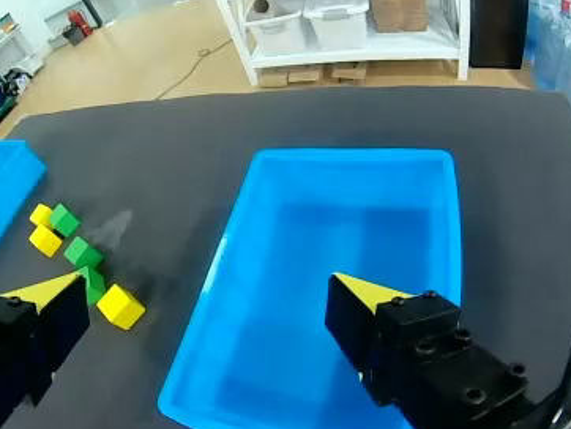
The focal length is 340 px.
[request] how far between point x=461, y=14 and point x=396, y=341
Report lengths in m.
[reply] roughly 1.487 m
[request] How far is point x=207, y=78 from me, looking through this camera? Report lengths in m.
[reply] I'd estimate 1.815 m.
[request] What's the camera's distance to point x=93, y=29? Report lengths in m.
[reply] I'd estimate 3.313 m.
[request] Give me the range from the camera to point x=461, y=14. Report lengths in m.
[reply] It's roughly 1.072 m from the lens.
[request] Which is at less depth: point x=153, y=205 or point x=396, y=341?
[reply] I'd say point x=396, y=341.
